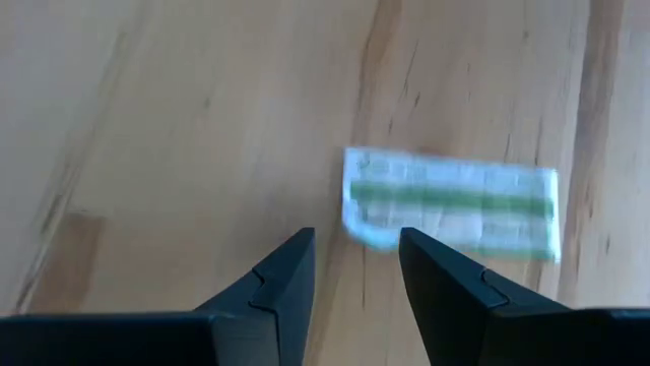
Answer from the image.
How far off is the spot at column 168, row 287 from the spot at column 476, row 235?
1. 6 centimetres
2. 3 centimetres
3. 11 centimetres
3.
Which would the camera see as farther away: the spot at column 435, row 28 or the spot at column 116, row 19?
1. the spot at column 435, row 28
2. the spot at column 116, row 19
1.
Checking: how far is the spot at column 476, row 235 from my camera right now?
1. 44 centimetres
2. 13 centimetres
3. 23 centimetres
2.
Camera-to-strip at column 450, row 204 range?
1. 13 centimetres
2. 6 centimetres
1.
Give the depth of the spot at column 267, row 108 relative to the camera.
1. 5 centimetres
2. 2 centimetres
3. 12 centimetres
3.
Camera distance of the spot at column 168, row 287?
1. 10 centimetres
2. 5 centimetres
1.
